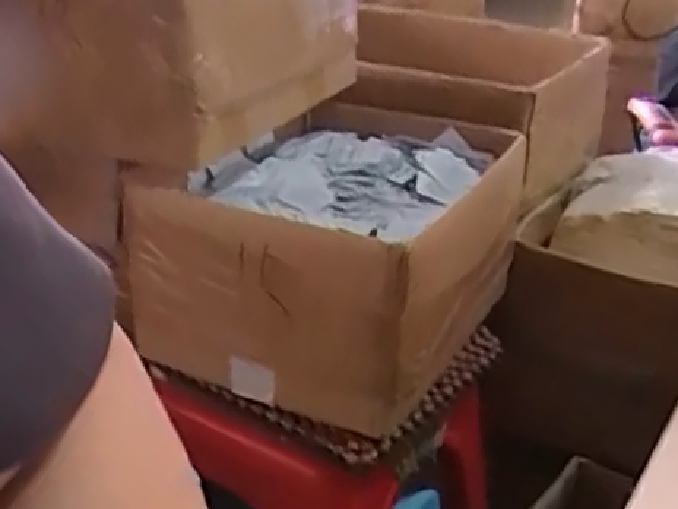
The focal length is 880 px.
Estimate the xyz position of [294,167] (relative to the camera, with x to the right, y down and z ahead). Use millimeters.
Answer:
(-48, -94, 952)

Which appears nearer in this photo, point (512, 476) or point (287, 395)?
point (287, 395)

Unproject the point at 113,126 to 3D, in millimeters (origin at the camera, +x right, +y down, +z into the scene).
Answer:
(-204, -115, 795)

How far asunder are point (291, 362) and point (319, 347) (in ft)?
0.129

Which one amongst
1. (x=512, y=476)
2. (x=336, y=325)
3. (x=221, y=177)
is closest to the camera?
(x=336, y=325)

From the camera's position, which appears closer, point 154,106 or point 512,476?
point 154,106

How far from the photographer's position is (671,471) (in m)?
0.522

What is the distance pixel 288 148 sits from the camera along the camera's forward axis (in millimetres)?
982

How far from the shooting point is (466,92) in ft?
3.512

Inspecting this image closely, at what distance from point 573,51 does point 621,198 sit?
0.258m

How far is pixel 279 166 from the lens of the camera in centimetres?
95.4

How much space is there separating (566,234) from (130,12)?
57.8 centimetres

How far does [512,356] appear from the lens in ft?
3.138

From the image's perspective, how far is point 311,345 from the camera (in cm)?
74.9

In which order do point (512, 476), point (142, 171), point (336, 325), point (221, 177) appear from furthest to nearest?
point (512, 476) > point (221, 177) > point (142, 171) > point (336, 325)

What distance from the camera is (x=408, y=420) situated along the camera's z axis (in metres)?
0.802

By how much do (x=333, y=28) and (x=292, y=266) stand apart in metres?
0.363

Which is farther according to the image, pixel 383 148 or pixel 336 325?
pixel 383 148

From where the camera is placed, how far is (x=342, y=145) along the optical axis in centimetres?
98.7

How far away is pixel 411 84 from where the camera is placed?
1.177 metres

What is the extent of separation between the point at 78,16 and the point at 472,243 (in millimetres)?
415

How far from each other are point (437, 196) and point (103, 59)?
0.362 metres

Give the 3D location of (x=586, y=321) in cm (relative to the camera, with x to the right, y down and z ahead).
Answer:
(24.8, 6.7, 88.9)
